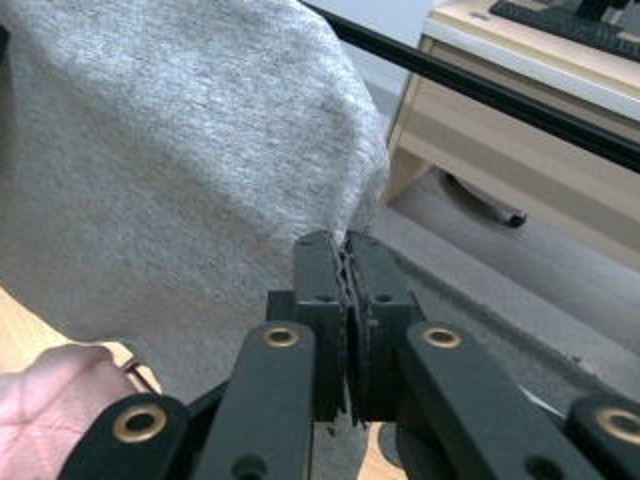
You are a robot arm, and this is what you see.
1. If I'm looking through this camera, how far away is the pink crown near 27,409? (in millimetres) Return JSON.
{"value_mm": 187}
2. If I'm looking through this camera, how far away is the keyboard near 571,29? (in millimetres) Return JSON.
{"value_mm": 1238}
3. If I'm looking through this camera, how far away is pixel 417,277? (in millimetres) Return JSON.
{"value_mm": 1476}
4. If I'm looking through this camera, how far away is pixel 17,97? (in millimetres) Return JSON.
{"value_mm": 164}
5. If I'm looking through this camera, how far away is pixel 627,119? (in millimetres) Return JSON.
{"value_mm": 1034}
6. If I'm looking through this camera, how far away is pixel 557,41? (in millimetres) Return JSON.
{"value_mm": 1176}
